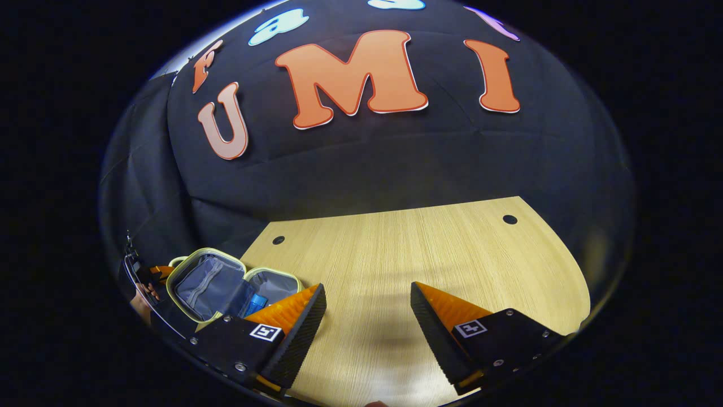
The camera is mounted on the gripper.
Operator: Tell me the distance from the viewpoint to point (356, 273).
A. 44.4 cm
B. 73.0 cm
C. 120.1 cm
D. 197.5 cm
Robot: A
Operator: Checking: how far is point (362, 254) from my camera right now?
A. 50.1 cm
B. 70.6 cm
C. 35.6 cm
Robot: A
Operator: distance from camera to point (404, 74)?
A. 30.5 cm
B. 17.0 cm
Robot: A
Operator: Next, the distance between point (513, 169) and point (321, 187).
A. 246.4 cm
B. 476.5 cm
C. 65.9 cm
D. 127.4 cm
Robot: C
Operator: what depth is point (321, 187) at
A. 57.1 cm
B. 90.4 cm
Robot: A
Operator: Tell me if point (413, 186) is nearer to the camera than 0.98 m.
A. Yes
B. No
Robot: A
